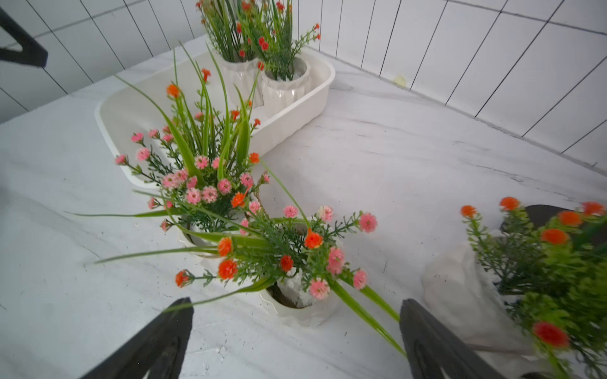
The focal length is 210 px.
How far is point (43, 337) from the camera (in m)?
0.233
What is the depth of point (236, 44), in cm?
37.8
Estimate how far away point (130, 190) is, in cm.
33.5
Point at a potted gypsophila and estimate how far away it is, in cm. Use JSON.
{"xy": [266, 21], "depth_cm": 29.3}
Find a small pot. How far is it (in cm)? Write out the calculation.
Location: (281, 92)
Edge pixels: (262, 96), (311, 76)
Apparent size = √((311 − 262)² + (96 − 76)²) = 53 px
True size ≈ 8.6 cm
Depth = focal length × true size / apparent size = 210 × 8.6 / 53 = 34.1 cm
